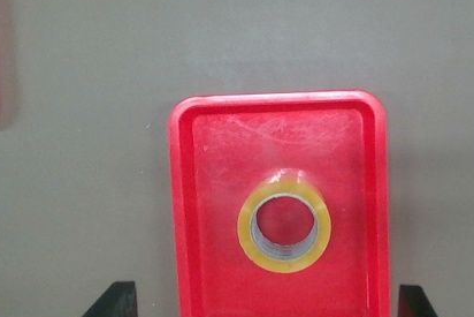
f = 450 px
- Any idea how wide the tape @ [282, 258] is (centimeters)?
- 11.2 cm
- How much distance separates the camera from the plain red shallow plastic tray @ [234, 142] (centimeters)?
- 57.2 cm
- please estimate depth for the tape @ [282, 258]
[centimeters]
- 54.1 cm
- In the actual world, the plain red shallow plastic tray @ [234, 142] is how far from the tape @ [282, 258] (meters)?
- 0.157 m
